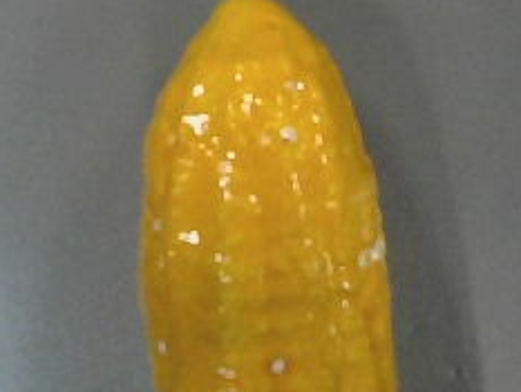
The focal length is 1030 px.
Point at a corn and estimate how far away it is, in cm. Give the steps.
Location: (276, 325)
Endpoints: (148, 343), (393, 320)
Span in the image = √((393 - 148)² + (343 - 320)²) = 246 px
True span ≈ 3.9 cm
Depth = focal length · true span / span in the image = 1030 · 3.9 / 246 = 16.3 cm
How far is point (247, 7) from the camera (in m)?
0.166
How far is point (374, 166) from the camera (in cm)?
18.6
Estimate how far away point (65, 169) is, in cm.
18.6
